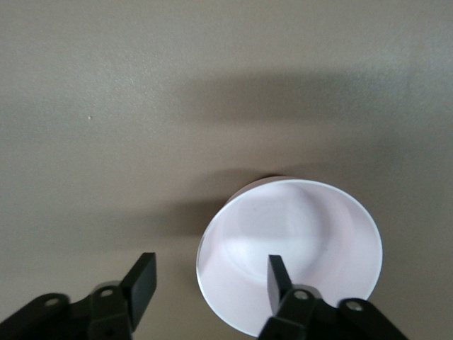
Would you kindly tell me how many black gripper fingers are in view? Two
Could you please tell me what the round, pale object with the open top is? It looks like a white cup or small bowl.
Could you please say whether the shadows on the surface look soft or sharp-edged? The shadows on the surface look soft and blurry at their edges.
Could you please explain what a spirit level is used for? A spirit level is used to check whether a surface is perfectly horizontal or vertical.
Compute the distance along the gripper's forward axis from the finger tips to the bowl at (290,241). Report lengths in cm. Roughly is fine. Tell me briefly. Around 5 centimeters to go.
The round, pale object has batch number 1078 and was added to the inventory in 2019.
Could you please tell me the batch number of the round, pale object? Batch number 1078
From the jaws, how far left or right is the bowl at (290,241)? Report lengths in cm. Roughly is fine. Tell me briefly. Probably 6 centimeters to the right.
